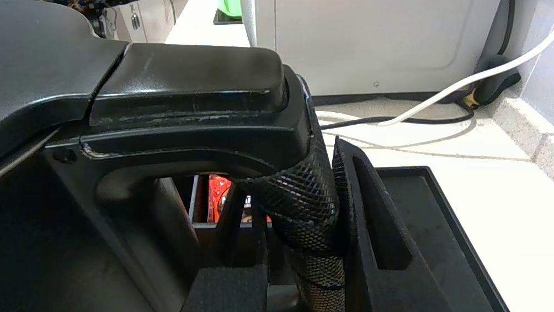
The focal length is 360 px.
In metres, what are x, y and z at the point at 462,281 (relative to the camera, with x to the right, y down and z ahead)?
(0.173, 0.118, 0.330)

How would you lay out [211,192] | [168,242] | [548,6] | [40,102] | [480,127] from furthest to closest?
[480,127], [548,6], [211,192], [168,242], [40,102]

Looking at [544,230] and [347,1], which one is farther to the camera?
[347,1]

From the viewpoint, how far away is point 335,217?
9.9 cm

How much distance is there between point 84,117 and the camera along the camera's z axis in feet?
0.269

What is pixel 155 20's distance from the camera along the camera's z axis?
4.934 feet

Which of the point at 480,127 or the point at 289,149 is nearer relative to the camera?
the point at 289,149

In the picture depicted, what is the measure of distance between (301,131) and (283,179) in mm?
13

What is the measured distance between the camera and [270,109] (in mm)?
84

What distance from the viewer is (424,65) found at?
1.779ft

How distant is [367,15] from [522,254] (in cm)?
34.3

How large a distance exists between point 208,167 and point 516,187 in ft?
1.547

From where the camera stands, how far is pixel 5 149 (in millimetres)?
75

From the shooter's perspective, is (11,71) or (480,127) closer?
(11,71)

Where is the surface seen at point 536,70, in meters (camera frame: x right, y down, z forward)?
(0.348, -0.115, 0.485)

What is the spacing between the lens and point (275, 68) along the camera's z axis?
92 mm

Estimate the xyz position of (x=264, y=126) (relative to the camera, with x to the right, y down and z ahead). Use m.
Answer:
(-0.003, -0.007, 0.081)

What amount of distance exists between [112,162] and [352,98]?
532 mm

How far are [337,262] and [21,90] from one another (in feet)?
0.303

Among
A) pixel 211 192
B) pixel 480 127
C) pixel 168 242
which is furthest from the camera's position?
pixel 480 127

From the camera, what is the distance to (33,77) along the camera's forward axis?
8.5 cm

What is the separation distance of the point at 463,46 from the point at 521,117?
0.129 metres

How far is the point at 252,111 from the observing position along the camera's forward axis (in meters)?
0.084
